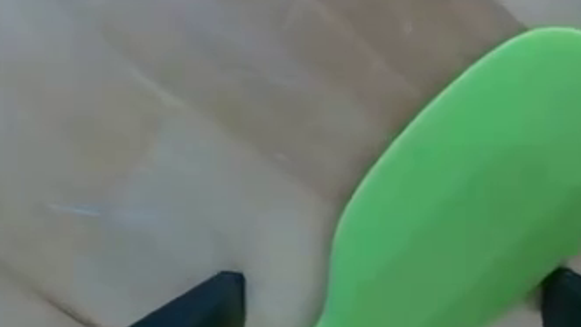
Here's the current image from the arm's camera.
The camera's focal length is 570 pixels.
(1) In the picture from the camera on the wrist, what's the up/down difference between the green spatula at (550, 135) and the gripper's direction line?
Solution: up 3.7 cm
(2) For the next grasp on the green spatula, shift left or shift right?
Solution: right
